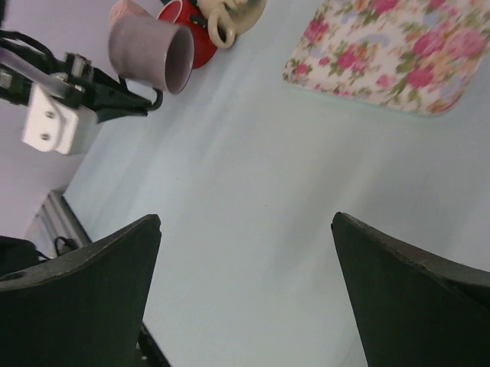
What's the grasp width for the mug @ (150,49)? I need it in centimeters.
7.7 cm.

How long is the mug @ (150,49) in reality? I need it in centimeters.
10.9 cm.

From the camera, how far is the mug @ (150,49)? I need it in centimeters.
36.0 cm.

